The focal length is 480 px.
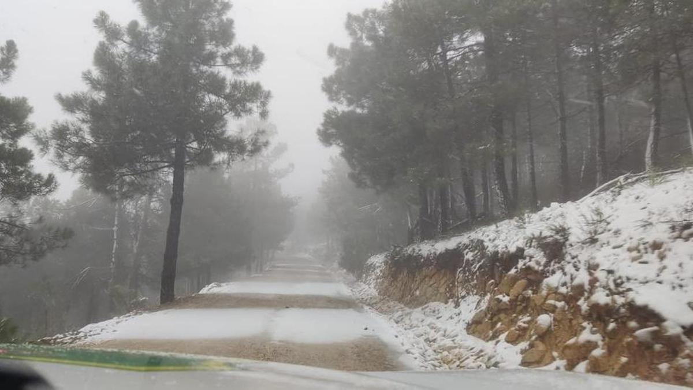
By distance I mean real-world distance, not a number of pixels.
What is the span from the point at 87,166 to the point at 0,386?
535 inches

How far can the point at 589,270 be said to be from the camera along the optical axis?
19.9 feet

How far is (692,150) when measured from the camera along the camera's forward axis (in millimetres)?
10797

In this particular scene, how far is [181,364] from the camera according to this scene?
2.82m

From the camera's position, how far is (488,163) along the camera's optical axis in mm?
15039

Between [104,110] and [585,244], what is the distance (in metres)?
13.3

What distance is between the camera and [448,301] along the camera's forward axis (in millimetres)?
10914

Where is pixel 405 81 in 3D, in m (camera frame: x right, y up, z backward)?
(1.84, 3.56, -15.02)

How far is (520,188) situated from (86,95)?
20.7m

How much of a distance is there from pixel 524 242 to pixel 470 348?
1966mm

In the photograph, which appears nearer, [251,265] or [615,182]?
[615,182]

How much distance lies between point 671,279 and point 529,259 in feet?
8.63

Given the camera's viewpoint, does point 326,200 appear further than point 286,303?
Yes

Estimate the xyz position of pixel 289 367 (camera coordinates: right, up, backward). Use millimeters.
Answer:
(-387, -1159, -3230)

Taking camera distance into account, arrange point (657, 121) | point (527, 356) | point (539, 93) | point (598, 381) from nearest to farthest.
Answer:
point (598, 381) < point (527, 356) < point (657, 121) < point (539, 93)

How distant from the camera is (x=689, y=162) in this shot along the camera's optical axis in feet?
23.1

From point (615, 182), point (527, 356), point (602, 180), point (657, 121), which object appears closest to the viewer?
point (527, 356)

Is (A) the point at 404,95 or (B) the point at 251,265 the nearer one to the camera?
(A) the point at 404,95

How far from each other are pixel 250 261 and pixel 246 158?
25.5 m

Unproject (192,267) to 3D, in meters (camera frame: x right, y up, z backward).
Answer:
(-9.65, -4.55, -29.97)

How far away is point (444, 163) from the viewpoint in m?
15.3

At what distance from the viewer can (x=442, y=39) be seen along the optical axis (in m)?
14.6

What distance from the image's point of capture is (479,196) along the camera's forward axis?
92.4 feet
